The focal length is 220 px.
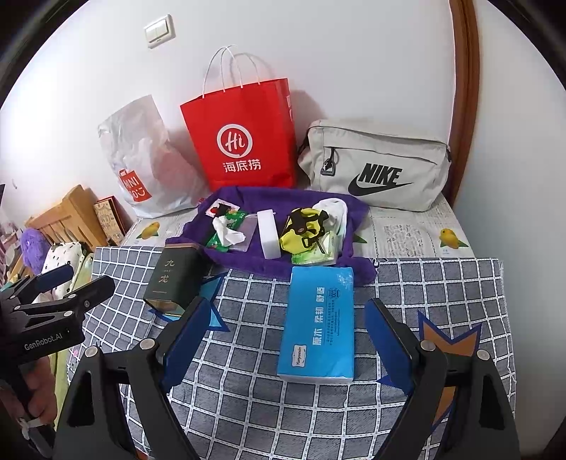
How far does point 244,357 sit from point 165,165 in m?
0.451

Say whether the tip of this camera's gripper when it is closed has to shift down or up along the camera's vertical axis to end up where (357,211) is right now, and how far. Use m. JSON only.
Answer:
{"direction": "up", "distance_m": 0.095}

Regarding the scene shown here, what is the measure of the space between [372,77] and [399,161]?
24.2 cm

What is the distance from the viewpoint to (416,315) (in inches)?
11.08

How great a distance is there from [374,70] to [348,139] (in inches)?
8.97

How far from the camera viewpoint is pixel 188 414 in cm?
21.6

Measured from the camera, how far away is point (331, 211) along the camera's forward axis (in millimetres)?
401

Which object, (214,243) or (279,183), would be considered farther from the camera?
(279,183)

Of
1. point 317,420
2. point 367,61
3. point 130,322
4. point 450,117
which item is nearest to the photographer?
point 317,420

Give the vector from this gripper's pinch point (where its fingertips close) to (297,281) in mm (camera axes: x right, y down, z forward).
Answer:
(13, 19, 165)

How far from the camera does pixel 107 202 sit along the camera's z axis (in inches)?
27.17

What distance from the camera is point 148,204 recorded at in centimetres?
48.7

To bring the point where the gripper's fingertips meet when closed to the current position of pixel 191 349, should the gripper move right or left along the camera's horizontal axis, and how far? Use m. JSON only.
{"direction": "left", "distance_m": 0.045}

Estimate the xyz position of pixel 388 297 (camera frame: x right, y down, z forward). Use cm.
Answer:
(15.9, 8.9, 30.8)

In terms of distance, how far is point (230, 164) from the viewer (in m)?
0.488

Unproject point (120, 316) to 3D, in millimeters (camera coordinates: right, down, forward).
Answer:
(-348, 158, 335)

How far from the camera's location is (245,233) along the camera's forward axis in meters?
0.439

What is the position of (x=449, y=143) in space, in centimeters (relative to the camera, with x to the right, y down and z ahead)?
(49.2, -29.6, 47.6)

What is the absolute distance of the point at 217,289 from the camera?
1.201 feet

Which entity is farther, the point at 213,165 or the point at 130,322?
the point at 213,165

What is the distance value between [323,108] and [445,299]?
0.507 m

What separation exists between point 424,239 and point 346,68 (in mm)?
438

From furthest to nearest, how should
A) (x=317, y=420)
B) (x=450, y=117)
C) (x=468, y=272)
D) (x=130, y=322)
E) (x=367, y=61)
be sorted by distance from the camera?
(x=450, y=117), (x=367, y=61), (x=130, y=322), (x=468, y=272), (x=317, y=420)

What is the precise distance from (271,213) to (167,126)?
1.505 ft

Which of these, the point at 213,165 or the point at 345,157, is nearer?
the point at 345,157

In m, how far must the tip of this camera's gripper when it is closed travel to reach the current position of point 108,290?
0.148

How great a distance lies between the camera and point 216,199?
516mm
